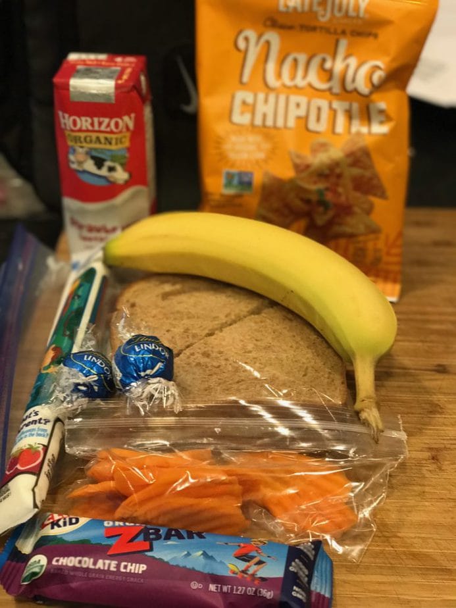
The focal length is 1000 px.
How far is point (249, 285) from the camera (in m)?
0.54
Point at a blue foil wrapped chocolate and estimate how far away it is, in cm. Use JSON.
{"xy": [146, 373], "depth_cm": 46.5}
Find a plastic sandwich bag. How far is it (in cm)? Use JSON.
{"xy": [236, 470], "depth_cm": 45.3}
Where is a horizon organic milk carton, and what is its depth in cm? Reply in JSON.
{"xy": [102, 145], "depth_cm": 56.4}
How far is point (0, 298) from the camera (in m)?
0.55
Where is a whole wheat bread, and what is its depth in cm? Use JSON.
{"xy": [229, 341], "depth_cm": 51.3}
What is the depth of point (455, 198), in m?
0.72
